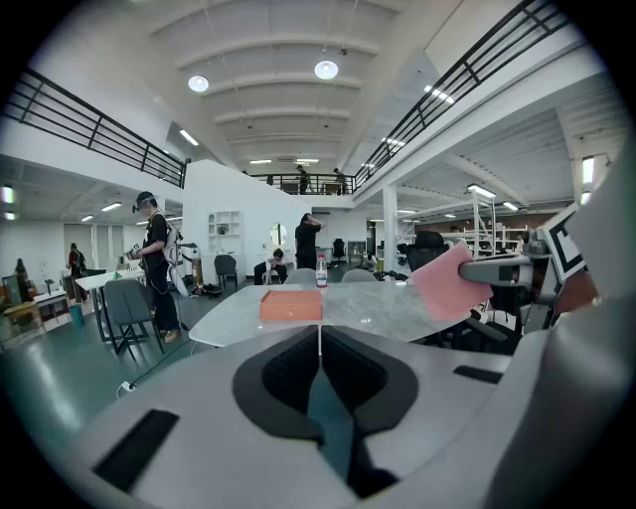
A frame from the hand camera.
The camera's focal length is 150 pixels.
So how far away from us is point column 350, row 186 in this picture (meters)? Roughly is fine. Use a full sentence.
Looking through the camera, point column 350, row 186 is about 5.86 m away.

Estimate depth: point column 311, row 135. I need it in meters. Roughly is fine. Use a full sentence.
Point column 311, row 135 has a depth from the camera of 5.99 m.

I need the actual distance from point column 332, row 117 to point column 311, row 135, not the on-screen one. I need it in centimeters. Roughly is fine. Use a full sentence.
A straight line from point column 332, row 117 to point column 311, row 135 would be 140 cm long.

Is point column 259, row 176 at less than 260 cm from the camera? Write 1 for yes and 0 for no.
0

